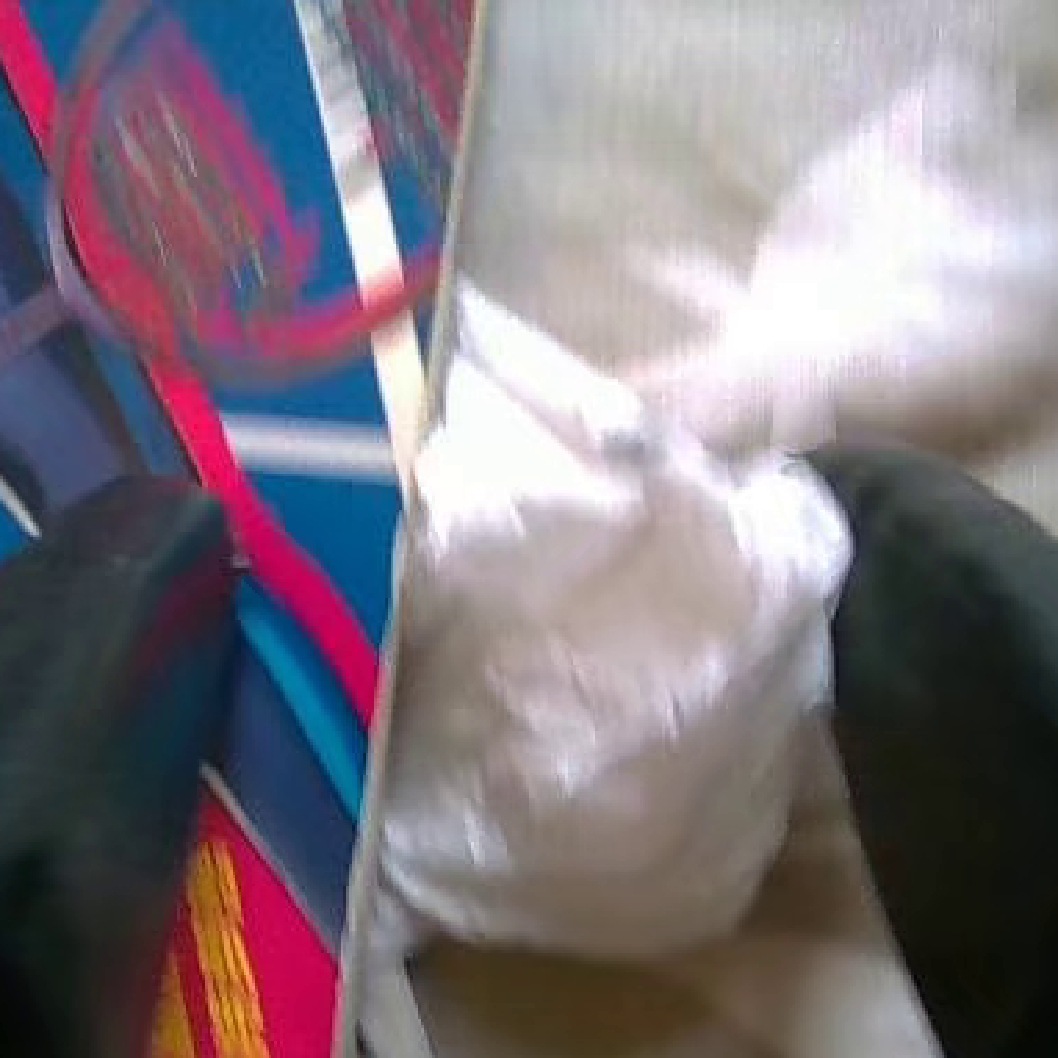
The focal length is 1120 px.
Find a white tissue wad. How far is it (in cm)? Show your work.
Location: (613, 607)
Edge pixels: (564, 950), (646, 414)
Size in the image = sqrt((646 - 564)**2 + (950 - 414)**2) = 542 px
Real size ~ 4.6 cm
Distance = focal length * real size / size in the image = 1120 * 4.6 / 542 = 9.5 cm
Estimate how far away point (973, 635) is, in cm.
7.3
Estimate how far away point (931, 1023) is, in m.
0.087
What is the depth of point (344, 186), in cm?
9.4
